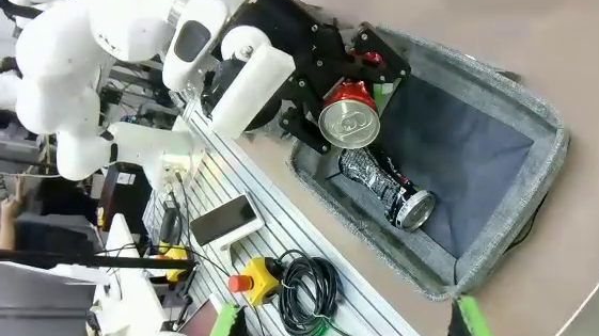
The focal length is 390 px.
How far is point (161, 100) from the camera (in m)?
2.529
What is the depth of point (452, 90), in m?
0.452
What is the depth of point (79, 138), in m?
0.846
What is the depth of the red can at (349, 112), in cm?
35.6
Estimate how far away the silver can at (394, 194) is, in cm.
48.0
